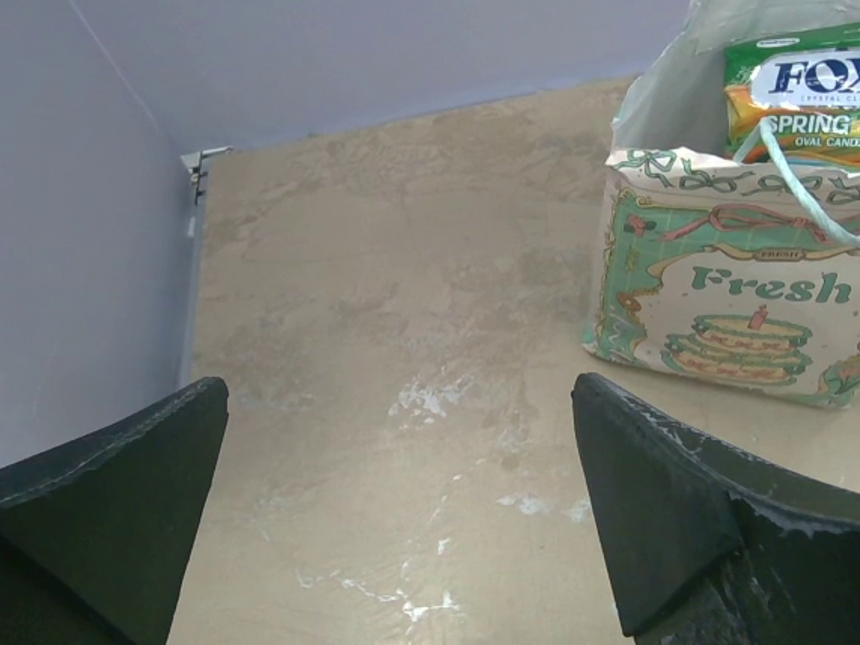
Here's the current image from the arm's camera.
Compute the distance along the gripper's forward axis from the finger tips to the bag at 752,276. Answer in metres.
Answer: 0.147
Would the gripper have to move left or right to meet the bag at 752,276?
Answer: right
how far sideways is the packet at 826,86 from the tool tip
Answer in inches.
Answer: right 9.7
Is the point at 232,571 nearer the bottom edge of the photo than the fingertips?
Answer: yes
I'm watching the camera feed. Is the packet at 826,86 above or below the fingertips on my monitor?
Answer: above
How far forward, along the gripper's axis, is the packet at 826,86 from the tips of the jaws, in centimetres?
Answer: 23.8
